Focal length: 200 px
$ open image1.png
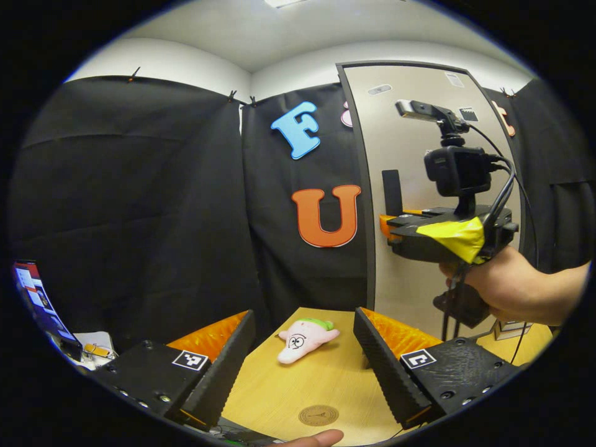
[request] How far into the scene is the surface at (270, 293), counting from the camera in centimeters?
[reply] I'd estimate 104 cm.
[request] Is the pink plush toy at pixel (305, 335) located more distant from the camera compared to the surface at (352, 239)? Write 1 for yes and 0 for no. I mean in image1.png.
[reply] 0
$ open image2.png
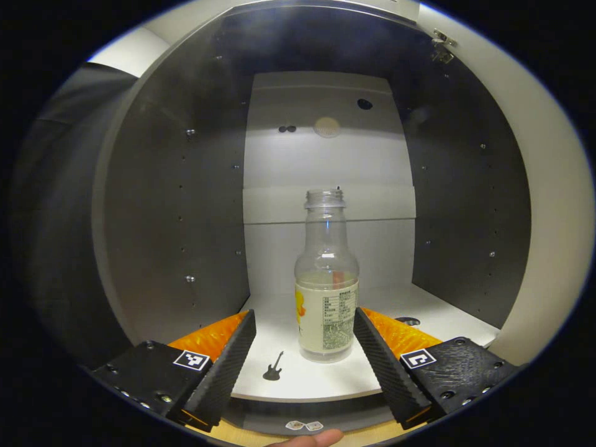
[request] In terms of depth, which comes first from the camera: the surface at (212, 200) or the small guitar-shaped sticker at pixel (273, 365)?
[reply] The small guitar-shaped sticker at pixel (273, 365), I think.
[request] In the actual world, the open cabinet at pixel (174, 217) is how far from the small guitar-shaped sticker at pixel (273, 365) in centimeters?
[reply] roughly 19 cm
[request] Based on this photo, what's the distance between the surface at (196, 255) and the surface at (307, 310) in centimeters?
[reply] Around 13 cm.
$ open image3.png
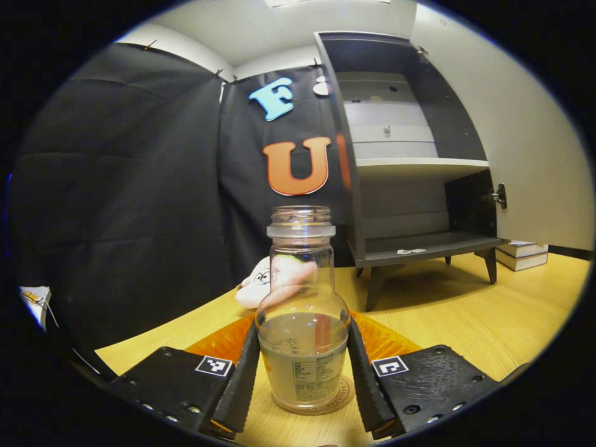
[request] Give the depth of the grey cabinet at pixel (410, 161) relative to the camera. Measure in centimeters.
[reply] Estimated at 31 cm.
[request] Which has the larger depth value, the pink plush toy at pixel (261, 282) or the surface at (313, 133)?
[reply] The surface at (313, 133) is the farther one.
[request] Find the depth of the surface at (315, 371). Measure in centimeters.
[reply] 9 cm from the camera.
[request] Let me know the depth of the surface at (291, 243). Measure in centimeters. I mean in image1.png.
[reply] 96 cm from the camera.
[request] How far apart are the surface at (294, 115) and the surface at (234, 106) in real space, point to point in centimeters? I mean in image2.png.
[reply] I'd say 13 cm.
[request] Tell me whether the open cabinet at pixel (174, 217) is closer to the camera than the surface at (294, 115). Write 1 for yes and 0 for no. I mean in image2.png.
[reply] 1
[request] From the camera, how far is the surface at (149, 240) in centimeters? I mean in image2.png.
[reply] The surface at (149, 240) sits about 12 cm away.
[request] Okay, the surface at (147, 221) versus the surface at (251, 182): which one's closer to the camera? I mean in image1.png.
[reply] The surface at (147, 221).
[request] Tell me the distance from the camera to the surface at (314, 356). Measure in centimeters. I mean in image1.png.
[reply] It's 53 cm away.
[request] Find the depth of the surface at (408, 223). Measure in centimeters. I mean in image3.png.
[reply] Around 57 cm.
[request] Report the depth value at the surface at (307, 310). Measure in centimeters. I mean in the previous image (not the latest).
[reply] Roughly 16 cm from the viewpoint.
